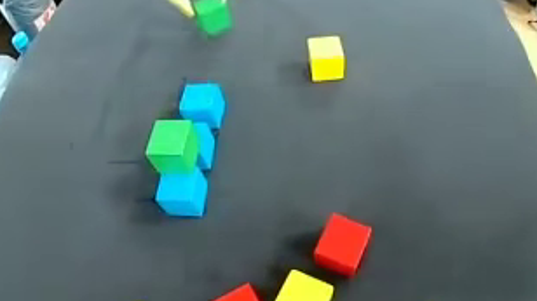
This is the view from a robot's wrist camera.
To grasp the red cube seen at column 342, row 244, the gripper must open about 30 mm.
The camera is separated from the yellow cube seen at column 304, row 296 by 222 mm.
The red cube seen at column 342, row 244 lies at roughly 236 mm from the camera.
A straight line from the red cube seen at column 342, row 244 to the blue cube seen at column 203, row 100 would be 170 mm long.
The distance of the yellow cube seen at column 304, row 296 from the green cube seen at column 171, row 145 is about 137 mm.
